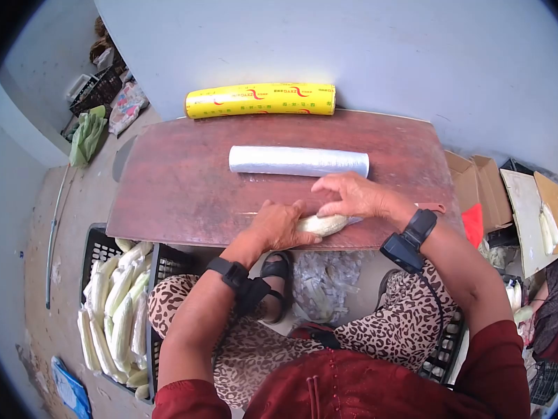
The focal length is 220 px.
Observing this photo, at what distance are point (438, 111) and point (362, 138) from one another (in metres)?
0.310

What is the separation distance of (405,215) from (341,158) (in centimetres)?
19.5

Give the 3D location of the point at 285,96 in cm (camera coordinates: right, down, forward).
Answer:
(1.3, -28.4, 48.7)

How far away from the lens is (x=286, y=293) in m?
0.636

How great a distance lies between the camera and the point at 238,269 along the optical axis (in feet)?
0.938

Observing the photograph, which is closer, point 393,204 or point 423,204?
point 393,204

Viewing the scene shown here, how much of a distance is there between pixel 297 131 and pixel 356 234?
0.995 ft

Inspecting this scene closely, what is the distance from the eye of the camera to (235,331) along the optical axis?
31.6 cm

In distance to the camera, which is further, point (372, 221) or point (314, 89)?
point (314, 89)

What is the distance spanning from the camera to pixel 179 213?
1.572ft

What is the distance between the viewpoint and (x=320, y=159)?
0.431 m

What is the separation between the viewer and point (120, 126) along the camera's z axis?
0.997 meters

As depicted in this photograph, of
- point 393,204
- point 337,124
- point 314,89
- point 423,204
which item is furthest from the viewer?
point 337,124

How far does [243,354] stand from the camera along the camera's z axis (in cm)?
30.8

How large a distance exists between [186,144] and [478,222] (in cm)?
88.2

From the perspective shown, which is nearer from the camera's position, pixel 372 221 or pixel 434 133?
pixel 372 221

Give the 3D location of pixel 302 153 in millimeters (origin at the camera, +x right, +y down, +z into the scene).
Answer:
(49, -117, 439)

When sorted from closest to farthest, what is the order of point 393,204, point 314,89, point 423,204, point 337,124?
point 393,204 < point 423,204 < point 314,89 < point 337,124

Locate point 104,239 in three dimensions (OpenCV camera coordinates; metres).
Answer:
(-0.593, 0.093, 0.542)

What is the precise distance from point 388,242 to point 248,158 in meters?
0.318

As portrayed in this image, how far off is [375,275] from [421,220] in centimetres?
46.0

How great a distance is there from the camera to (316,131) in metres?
0.531

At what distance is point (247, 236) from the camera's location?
32.5cm
